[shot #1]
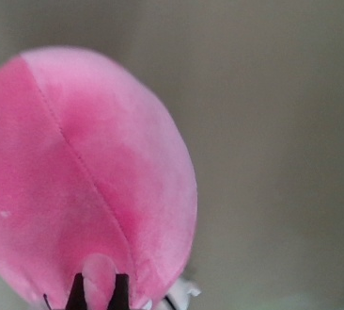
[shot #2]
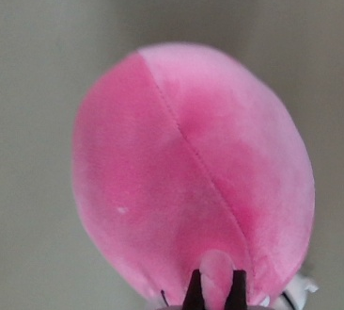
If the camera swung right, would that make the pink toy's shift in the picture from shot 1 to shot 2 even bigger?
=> no
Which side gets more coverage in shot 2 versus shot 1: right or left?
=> left
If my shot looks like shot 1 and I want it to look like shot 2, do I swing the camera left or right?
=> left
